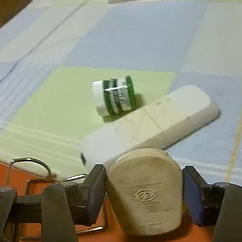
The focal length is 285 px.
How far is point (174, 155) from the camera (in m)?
0.207
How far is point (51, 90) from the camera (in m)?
0.297
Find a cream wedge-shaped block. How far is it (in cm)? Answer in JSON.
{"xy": [147, 192], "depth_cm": 13.5}
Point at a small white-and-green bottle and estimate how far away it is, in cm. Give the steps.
Pixel: (115, 95)
Opposite edges: (94, 100), (134, 92)
Size in pixels = √((134 − 94)² + (100 − 92)²) = 41 px
Real size ≈ 3.4 cm
Depth = focal length × real size / size in pixels = 285 × 3.4 / 41 = 23.6 cm
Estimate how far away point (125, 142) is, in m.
0.205
